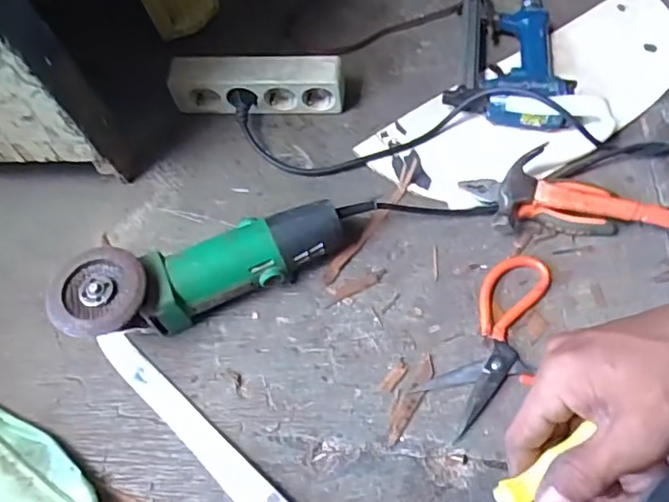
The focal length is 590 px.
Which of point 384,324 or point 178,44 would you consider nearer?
point 384,324

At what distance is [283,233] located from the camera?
21.85 inches

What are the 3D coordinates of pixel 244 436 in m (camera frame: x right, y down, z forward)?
(-0.082, 0.169, 0.534)

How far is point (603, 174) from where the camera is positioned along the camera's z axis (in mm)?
640

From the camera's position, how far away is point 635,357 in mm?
282

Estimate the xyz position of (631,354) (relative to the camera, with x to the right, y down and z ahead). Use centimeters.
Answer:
(14.6, 5.1, 28.3)

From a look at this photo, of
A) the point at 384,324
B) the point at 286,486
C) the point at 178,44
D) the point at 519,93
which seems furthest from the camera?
the point at 178,44

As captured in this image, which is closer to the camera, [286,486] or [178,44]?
[286,486]

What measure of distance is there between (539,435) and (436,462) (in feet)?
0.73

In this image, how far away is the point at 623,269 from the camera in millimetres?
584

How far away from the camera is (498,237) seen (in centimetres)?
59.9

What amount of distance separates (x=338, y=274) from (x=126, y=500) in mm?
281

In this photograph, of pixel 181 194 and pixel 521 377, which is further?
pixel 181 194

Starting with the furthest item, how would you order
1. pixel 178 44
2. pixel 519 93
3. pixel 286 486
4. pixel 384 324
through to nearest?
pixel 178 44 → pixel 519 93 → pixel 384 324 → pixel 286 486

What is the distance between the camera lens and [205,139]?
0.69 metres

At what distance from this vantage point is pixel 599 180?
64.2cm

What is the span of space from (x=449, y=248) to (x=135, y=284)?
0.31 metres

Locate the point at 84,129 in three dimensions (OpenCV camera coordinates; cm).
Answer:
(-24.1, -11.8, 57.7)

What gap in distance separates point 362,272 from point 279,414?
0.533 feet

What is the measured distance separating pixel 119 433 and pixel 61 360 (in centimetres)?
9.8

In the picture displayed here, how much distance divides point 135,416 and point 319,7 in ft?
1.71

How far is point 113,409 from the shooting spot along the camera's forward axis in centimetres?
55.3

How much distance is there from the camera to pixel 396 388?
54.3 centimetres
